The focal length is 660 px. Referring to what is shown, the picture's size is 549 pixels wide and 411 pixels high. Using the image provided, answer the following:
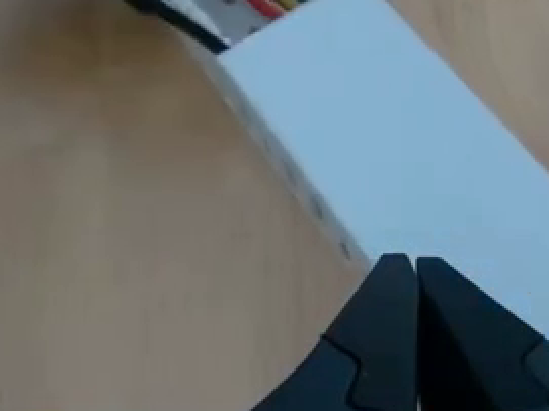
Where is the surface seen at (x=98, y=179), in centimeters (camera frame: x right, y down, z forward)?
(-6.2, -1.0, 24.3)

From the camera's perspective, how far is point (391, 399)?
0.063m

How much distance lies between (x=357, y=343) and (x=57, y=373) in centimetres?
16.7

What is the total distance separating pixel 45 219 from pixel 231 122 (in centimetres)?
7.3

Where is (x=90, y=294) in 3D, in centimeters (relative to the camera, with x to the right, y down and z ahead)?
(-6.0, 2.9, 22.7)

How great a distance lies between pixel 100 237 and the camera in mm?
234

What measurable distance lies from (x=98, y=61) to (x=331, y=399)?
0.227 metres

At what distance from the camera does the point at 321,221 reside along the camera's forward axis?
0.699ft

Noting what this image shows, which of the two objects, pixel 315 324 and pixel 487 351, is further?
pixel 315 324

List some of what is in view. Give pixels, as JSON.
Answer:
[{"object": "flat white cover", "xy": [438, 150]}]

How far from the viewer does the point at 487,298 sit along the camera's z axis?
0.276ft

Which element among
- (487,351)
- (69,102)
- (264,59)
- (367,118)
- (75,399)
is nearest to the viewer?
(487,351)

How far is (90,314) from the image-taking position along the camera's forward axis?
0.734 feet

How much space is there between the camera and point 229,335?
21.3 cm

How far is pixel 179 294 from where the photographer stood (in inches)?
8.71

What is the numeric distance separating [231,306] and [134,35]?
0.390ft

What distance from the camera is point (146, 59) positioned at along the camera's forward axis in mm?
261

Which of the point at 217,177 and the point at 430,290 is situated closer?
the point at 430,290
